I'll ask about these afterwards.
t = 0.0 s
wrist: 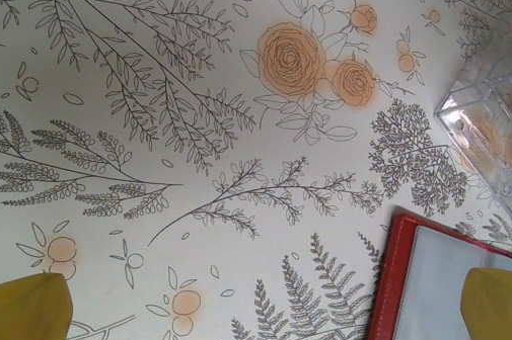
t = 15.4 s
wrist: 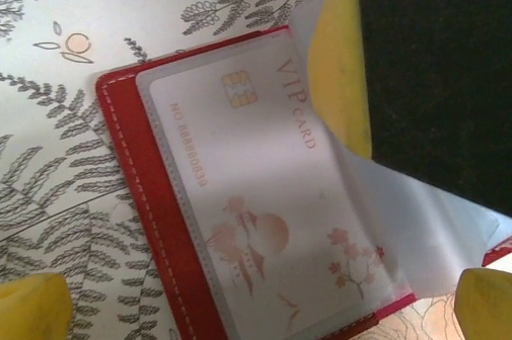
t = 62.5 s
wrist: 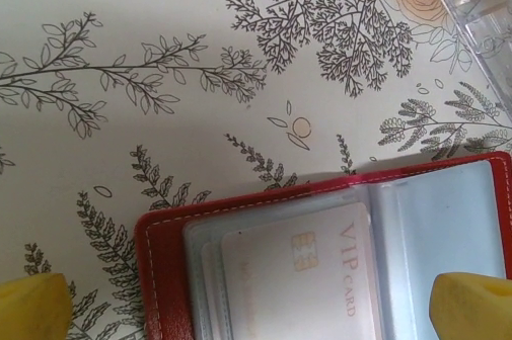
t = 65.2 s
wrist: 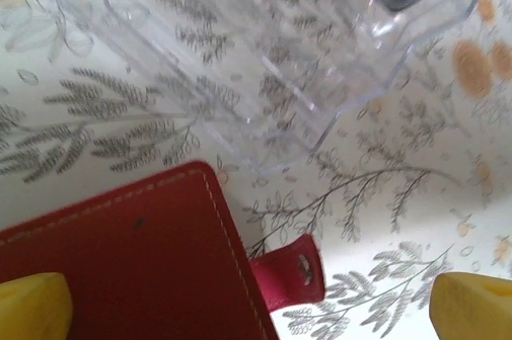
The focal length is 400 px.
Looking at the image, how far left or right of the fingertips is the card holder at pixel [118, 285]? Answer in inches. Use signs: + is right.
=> -1.6
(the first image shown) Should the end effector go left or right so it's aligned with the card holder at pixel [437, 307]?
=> right
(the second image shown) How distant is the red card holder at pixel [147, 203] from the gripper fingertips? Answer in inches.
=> 1.8
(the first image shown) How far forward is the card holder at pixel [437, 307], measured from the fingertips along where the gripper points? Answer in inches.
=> 3.9
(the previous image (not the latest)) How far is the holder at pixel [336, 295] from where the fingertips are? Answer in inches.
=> 1.8
